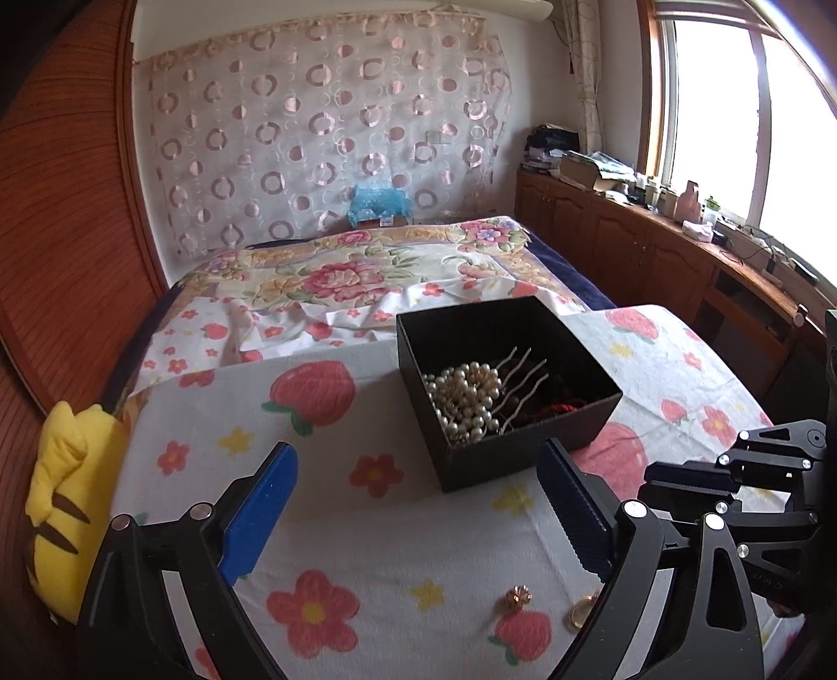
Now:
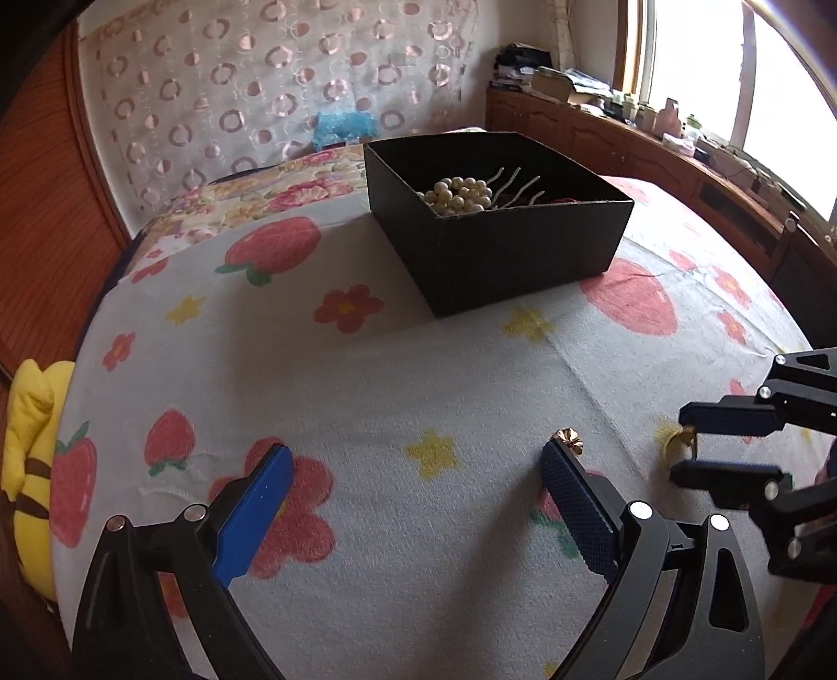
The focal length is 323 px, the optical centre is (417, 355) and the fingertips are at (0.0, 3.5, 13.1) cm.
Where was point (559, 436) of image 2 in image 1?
[515, 590]
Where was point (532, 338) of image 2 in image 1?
[514, 512]
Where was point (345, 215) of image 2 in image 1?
[376, 370]
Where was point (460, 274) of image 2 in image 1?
[463, 472]
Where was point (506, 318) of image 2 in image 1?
[497, 495]
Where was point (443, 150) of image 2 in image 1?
[464, 327]
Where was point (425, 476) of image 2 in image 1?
[422, 607]
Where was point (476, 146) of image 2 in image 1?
[494, 317]
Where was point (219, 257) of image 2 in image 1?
[264, 390]
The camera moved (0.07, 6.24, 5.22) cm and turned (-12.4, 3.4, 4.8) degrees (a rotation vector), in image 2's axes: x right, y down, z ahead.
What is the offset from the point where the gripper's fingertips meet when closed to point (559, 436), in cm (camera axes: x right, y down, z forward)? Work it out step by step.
Match in image 1: (515, 590)
Lens distortion: too large to triangulate
Depth by eye ~ 11.4 cm
Right of the camera ~ 5.5 cm
Down from the camera ~ 3.1 cm
Offset = (right, down, depth) - fingertips = (5.5, 3.1, 11.4) - (0.0, 3.5, 13.1) = (5.5, -0.4, -1.7) cm
Between the fingers? no
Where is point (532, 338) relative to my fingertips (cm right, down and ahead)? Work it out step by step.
Match in image 1: (514, 512)
Lens distortion: too large to triangulate
Depth by eye ~ 15.2 cm
Right of the camera ~ 5.7 cm
Down from the camera ~ -0.9 cm
Offset = (right, down, depth) - fingertips = (5.7, -0.9, 15.2) - (0.0, 3.5, 13.1) = (5.7, -4.4, 2.1) cm
Between the fingers? no
